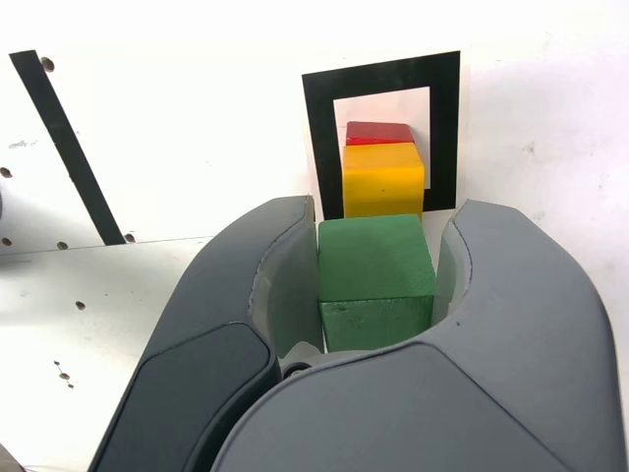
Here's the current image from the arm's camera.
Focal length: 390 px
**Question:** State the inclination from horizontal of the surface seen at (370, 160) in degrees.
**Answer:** 86

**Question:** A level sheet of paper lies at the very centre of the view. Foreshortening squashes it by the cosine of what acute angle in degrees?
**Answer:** 30

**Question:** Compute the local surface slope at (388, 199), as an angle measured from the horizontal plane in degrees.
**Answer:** 4

